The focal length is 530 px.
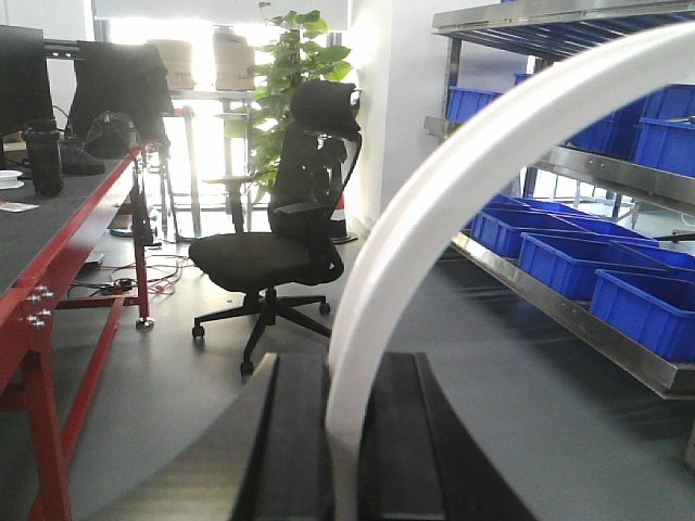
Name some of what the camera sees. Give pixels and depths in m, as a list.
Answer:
- shelf (609, 348): 1.797 m
- PVC pipe (436, 205): 0.083 m
- blue bins (565, 262): 2.034 m

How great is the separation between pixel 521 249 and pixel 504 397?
0.62m

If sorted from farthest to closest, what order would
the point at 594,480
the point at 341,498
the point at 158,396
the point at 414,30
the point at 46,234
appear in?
the point at 414,30
the point at 158,396
the point at 594,480
the point at 46,234
the point at 341,498

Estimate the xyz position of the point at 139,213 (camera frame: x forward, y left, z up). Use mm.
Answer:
(2239, 792, 90)

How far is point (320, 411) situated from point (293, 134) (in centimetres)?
239.6

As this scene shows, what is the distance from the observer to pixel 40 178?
1.52 meters

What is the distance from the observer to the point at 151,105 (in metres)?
2.50

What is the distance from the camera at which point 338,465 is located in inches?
3.40

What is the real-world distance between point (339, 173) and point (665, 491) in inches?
58.71

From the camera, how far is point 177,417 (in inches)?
72.57

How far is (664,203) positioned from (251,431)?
70.45 inches

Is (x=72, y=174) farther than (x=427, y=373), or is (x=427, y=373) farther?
(x=72, y=174)

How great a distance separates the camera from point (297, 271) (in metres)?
2.11

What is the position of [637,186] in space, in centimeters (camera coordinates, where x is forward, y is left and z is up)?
(166.5, -90.5, 14.8)

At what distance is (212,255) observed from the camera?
2.17m

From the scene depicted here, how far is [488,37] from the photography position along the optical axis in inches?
107.18

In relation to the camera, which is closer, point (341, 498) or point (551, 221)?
point (341, 498)

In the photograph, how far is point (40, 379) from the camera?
1.02 m
